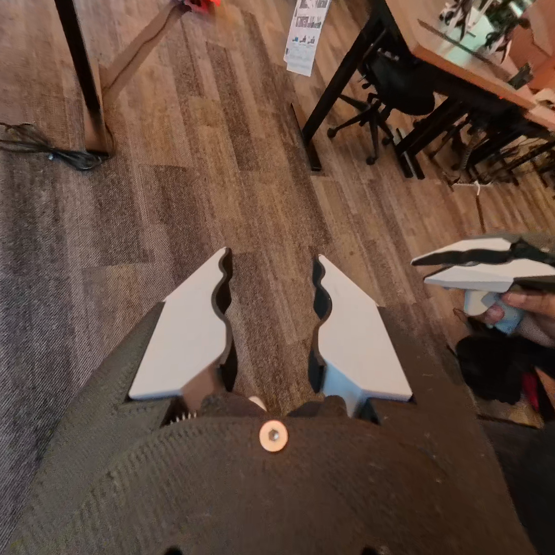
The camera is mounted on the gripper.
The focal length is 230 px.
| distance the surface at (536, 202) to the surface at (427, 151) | 2.37 m |
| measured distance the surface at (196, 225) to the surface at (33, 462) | 0.97 m |
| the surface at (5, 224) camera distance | 0.83 m |
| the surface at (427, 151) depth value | 2.40 m |
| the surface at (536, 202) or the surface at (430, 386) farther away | the surface at (536, 202) |
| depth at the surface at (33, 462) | 0.69 m |
